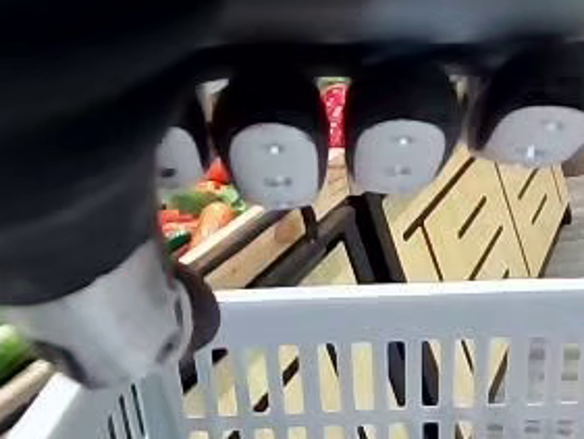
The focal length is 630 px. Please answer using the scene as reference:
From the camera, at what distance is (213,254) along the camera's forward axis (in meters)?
0.662

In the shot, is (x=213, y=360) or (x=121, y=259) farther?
(x=213, y=360)

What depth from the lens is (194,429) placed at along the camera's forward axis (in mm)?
303

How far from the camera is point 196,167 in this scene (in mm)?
95

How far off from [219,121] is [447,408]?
251 millimetres

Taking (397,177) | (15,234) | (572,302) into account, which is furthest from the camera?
(572,302)

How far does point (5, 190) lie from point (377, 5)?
5.0 cm

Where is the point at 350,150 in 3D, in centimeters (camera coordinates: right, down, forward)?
(0.8, -1.0, 9.1)

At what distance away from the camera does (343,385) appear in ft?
0.989

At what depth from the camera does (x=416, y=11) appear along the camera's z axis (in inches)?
3.16

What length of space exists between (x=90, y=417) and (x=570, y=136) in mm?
204

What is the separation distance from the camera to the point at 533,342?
0.295 meters

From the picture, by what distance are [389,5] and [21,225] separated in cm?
5.2

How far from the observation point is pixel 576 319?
0.286m

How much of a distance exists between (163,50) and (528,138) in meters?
0.053

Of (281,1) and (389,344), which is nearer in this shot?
(281,1)

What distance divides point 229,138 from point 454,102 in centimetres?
3.1

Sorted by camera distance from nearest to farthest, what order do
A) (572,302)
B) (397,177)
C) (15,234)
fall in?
(15,234) < (397,177) < (572,302)

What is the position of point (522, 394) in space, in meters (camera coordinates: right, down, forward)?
(0.106, 0.080, 0.294)

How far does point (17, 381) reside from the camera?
0.427m

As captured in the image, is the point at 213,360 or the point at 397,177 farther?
the point at 213,360

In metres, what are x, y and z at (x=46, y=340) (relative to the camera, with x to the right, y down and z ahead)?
(-0.034, 0.017, 0.087)

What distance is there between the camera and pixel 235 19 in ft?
0.268
